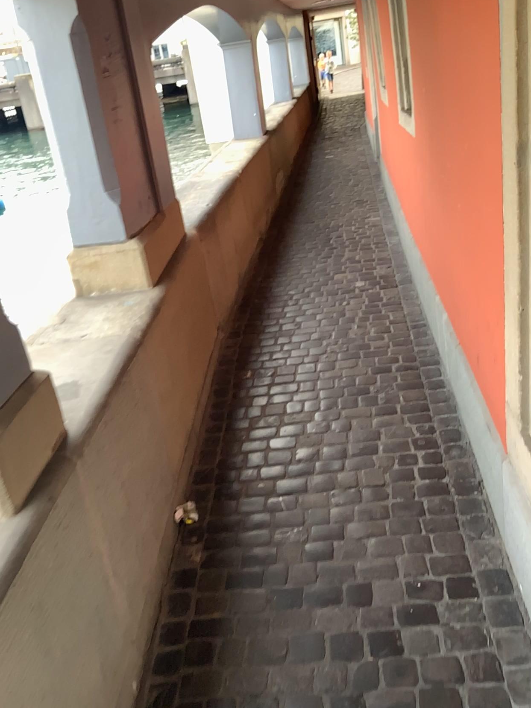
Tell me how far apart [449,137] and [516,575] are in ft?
4.50

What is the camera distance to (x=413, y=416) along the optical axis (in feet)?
9.15

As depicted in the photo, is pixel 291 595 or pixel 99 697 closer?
pixel 99 697

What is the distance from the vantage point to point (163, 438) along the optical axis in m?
2.44

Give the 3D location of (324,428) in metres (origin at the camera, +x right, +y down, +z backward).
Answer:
(0.24, 0.30, -2.82)

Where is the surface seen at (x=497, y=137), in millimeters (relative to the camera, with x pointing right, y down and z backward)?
(558, -523, -1633)

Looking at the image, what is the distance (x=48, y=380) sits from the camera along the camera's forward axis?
5.56ft

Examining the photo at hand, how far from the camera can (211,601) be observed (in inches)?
80.8

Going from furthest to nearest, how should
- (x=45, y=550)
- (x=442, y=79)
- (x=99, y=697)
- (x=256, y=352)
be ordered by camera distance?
(x=256, y=352), (x=442, y=79), (x=99, y=697), (x=45, y=550)

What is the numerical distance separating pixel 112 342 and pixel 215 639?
3.04ft

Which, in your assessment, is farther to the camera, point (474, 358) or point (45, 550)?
point (474, 358)

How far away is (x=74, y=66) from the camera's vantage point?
7.71 feet

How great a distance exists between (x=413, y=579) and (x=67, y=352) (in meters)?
1.24

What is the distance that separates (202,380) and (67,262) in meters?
0.84

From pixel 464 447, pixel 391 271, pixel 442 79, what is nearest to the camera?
pixel 442 79

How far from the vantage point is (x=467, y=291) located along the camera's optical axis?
2.26 m

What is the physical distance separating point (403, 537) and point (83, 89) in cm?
187

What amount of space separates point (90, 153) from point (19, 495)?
58.3 inches

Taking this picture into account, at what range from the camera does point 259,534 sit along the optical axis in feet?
7.53

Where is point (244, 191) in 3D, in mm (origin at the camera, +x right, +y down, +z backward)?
(-152, -1146, -4794)

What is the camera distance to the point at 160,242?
120 inches

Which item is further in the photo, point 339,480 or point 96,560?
point 339,480

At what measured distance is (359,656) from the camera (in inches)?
70.7
